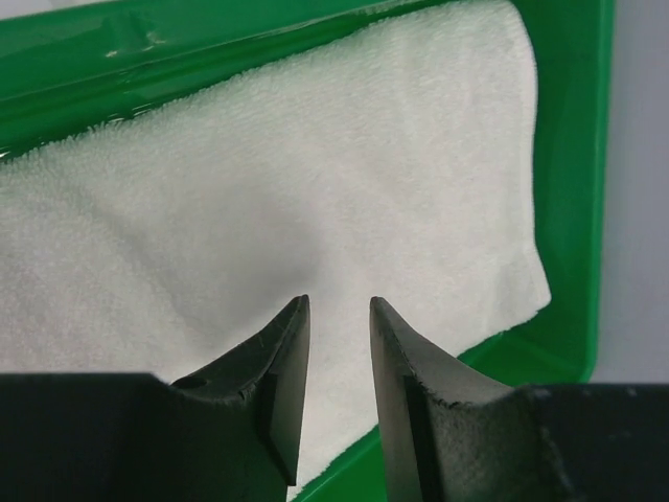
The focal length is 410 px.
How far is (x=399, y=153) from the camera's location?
0.586 ft

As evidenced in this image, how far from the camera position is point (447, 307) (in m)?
0.228

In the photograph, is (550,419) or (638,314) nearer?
(550,419)

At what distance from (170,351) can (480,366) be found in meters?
0.205

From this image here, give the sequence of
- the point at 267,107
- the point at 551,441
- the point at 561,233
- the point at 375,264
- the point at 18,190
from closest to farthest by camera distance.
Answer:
1. the point at 551,441
2. the point at 18,190
3. the point at 267,107
4. the point at 375,264
5. the point at 561,233

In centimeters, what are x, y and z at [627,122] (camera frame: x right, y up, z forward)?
(13.2, 6.2, 18.8)

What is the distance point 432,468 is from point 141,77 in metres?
0.131

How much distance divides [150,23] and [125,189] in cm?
4.9

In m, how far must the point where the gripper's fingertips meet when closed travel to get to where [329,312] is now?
0.036

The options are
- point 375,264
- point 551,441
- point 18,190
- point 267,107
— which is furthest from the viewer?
point 375,264

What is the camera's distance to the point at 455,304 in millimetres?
230

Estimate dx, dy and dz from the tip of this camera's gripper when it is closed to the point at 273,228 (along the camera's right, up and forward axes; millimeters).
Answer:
(-25, 29, 9)

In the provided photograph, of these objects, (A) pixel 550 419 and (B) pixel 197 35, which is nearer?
(A) pixel 550 419

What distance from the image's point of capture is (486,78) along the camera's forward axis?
183 millimetres

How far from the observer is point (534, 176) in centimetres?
21.8

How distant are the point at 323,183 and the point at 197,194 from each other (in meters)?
0.049

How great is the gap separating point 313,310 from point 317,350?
21mm

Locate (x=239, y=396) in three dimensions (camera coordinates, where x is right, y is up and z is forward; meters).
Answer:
(-0.016, -0.021, 0.062)

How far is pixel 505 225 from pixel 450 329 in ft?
0.216

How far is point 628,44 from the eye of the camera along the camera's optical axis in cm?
17.5

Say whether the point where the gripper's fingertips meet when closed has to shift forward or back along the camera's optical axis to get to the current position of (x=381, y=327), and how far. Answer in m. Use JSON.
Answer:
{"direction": "back", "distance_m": 0.034}

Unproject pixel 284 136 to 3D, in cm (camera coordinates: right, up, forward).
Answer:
(-2.1, 4.4, 15.1)

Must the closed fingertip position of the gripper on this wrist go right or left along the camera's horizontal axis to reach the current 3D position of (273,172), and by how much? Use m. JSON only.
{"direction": "left", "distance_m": 0.024}

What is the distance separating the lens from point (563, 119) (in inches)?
7.61

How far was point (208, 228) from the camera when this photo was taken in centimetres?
14.5

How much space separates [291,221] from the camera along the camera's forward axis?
0.162 m

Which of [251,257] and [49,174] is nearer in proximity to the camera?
[49,174]
